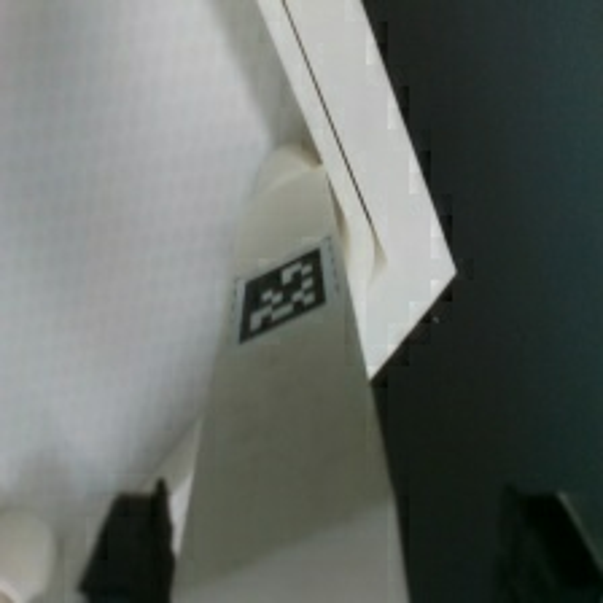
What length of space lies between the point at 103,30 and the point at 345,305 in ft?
0.406

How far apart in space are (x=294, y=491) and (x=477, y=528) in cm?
20.6

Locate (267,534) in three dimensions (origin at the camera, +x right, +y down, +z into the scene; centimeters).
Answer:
(-0.5, 1.9, 6.1)

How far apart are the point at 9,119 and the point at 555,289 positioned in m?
0.243

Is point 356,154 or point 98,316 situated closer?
point 356,154

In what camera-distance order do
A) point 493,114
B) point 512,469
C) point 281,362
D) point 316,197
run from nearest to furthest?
1. point 281,362
2. point 316,197
3. point 493,114
4. point 512,469

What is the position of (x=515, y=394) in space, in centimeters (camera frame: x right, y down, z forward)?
(10.7, 2.8, 21.9)

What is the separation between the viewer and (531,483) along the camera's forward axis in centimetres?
23.3

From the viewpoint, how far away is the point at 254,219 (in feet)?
0.476

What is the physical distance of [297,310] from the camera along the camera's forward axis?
97mm

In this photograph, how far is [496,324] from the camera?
0.208 meters

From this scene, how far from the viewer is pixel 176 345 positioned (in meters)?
0.193

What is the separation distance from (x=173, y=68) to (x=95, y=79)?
3.0cm

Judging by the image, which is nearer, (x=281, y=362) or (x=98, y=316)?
(x=281, y=362)

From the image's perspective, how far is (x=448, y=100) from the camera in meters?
0.181

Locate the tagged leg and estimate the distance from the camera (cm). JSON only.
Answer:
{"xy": [286, 297], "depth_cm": 10.2}

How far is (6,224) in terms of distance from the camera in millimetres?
174

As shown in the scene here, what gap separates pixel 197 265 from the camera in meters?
0.185

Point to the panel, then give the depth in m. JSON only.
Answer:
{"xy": [109, 243], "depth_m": 0.180}
